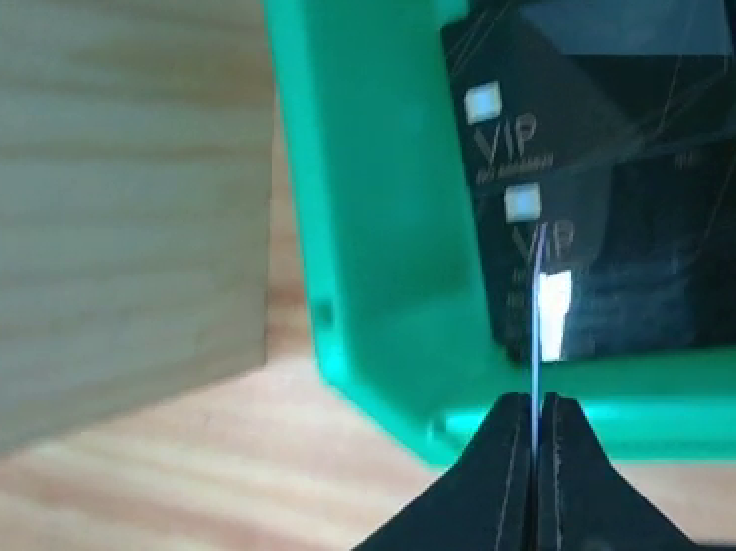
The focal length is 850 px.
Query: Estimate how far the spot at column 615, row 18 lies from the spot at column 364, row 302 in the physical scene.
Result: Looks like 11.0 cm.
Query: what is distance of the spot at column 364, row 302 to the camera
Result: It's about 21.9 cm away.
Query: Guess how far the spot at column 102, row 486 is from the lens.
Result: It's 37.6 cm away.
Query: How far back from the lens is the spot at column 391, row 252?
Result: Its depth is about 23.1 cm.
Query: Now find how far the spot at column 346, row 234 is from the spot at column 221, row 153.
Result: Close to 8.9 cm.
